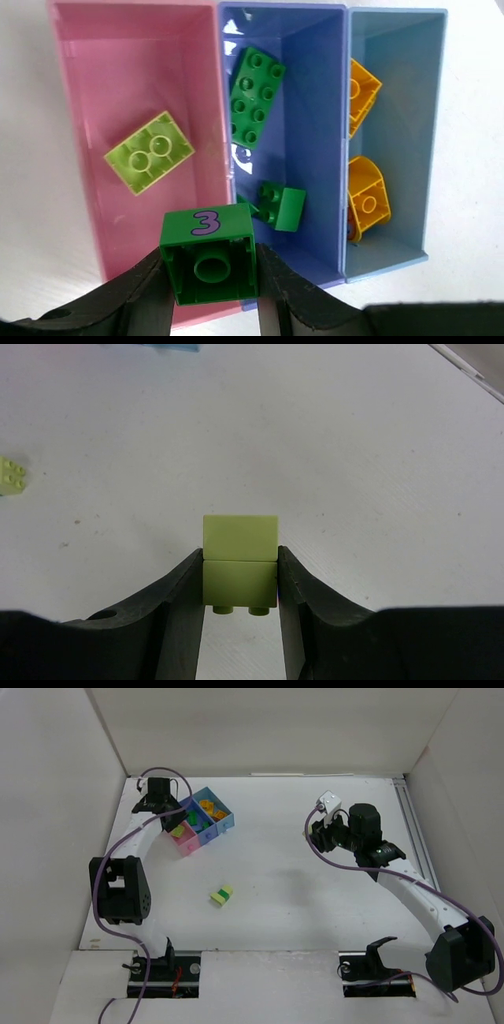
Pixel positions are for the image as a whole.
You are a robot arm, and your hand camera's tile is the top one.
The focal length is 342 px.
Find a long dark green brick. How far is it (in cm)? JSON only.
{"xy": [256, 94], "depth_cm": 23.7}
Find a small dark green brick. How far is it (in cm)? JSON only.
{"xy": [280, 206], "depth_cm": 24.4}
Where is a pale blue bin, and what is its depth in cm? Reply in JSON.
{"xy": [412, 112], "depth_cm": 23.7}
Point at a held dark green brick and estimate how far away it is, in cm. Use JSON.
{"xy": [208, 261], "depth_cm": 13.1}
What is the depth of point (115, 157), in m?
0.207
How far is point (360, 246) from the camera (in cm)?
26.9
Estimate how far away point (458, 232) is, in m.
0.366
